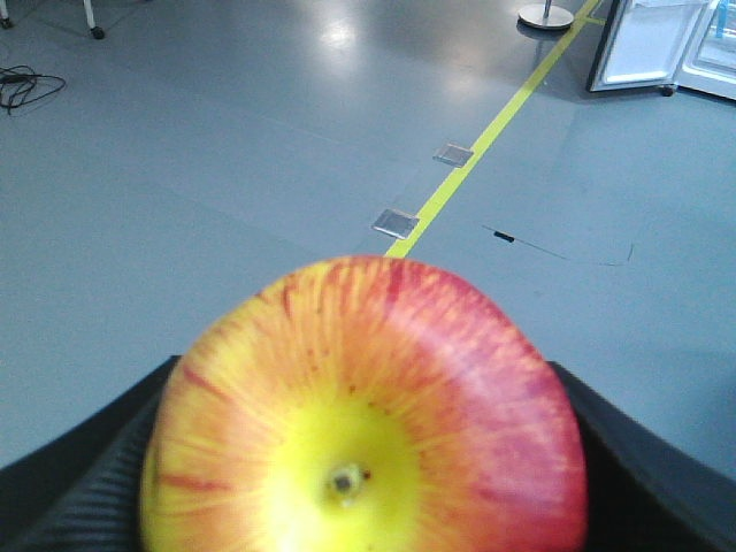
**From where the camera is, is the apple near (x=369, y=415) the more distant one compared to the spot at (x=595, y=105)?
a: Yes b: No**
b

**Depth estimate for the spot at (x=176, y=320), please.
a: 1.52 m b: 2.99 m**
a

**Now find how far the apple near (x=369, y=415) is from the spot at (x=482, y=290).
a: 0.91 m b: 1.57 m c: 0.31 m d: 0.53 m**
b

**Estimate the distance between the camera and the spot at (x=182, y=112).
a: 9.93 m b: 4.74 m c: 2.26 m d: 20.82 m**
c

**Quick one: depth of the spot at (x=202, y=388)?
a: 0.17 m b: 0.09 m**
b

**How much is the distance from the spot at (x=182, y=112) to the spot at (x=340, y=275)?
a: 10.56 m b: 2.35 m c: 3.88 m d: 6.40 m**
b

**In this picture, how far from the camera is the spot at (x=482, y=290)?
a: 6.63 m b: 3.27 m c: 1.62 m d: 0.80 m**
c

